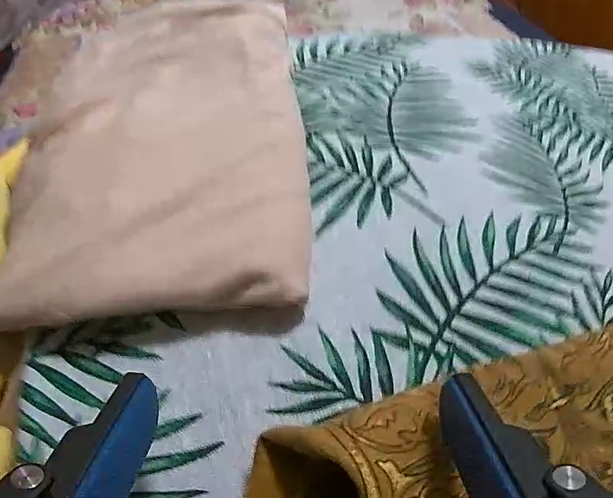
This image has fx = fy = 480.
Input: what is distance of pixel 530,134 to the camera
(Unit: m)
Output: 0.256 m
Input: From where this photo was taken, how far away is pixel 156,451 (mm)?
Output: 129 mm
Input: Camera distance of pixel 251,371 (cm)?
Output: 14.9 cm
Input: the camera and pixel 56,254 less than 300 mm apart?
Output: yes
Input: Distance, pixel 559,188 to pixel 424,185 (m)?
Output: 0.078 m
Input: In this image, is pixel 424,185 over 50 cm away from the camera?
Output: no
